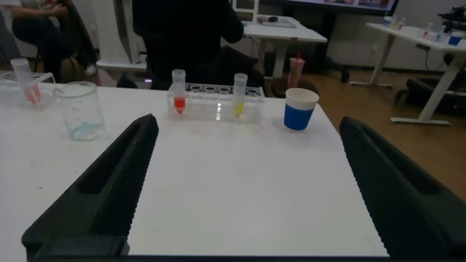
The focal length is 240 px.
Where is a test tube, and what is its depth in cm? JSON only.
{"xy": [240, 76], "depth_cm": 56.8}
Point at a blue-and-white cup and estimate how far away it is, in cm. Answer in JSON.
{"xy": [301, 97], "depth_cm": 58.1}
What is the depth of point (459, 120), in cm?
230.0
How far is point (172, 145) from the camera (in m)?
0.52
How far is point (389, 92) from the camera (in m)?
2.78
